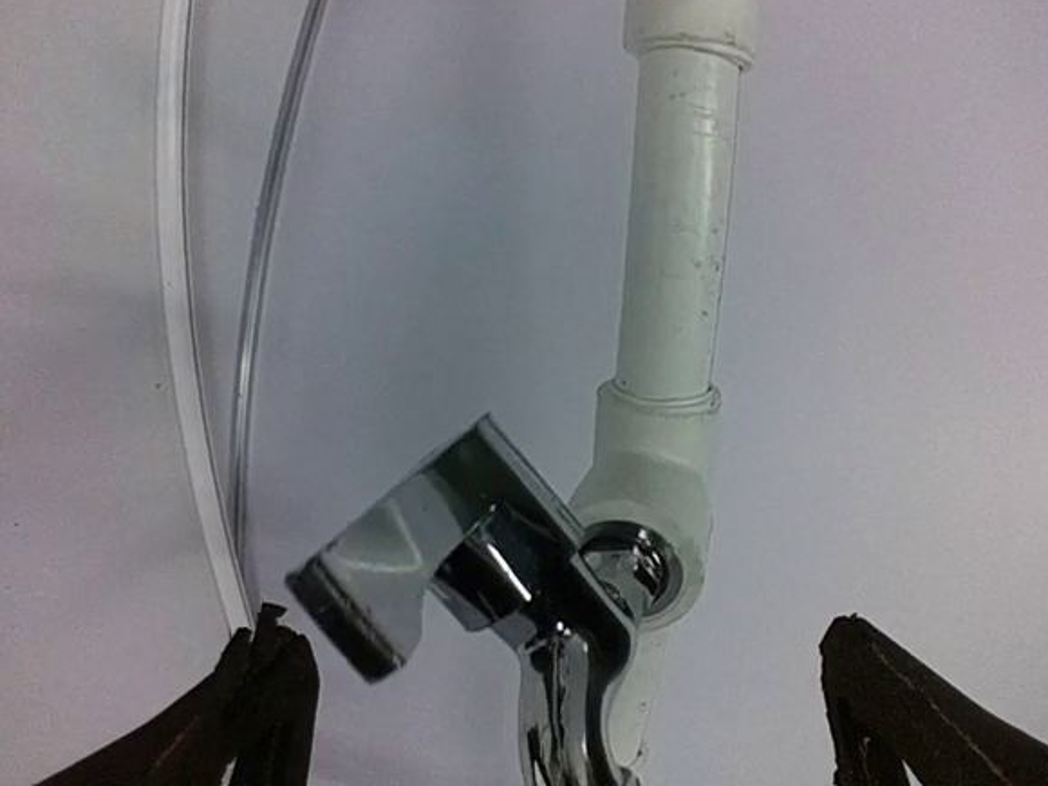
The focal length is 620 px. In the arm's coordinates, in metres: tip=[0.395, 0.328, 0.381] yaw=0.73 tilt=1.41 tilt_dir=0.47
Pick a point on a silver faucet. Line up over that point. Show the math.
Silver faucet: at (472, 532)
Going straight down, the gripper lands at: (578, 664)
Error right in the image ~ 0.013 m, ignoring height (the point only appears left of the landing spot because of the viewpoint)
Error up in the image ~ 0.016 m
Image right, in the arm's axes = (cos(yaw), sin(yaw)) = (cos(0.73), sin(0.73)) = (0.745, 0.667)
Image up, in the arm's axes = (-sin(yaw), cos(yaw)) = (-0.667, 0.745)
Move = error right * image right + error up * image up = 0.013 * (0.745, 0.667) + 0.016 * (-0.667, 0.745) = (-0.001, 0.021) m
Goal = tip + move = (0.395, 0.328) + (-0.001, 0.021) = (0.394, 0.349) m
Length of the move = sqrt((-0.001)**2 + 0.021**2) = 0.021 m
Lined up before the move (within 0.02 m)? 0.021 >= 0.02, so no
